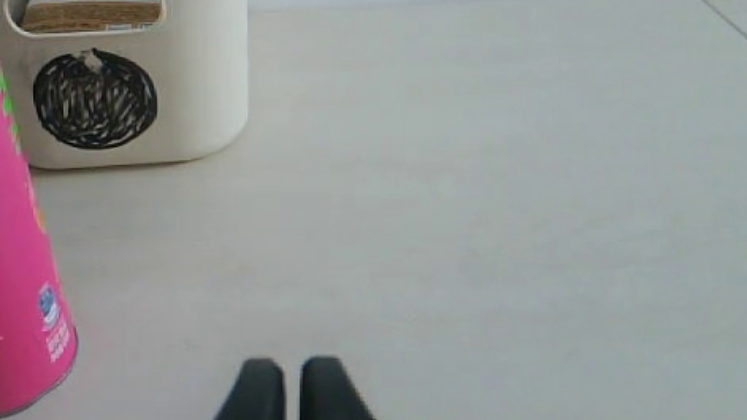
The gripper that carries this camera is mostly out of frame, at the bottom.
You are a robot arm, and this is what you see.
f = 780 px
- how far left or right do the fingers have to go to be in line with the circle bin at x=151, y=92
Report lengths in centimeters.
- 8.0 cm left
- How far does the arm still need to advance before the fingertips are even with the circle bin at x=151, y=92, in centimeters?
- 33.0 cm
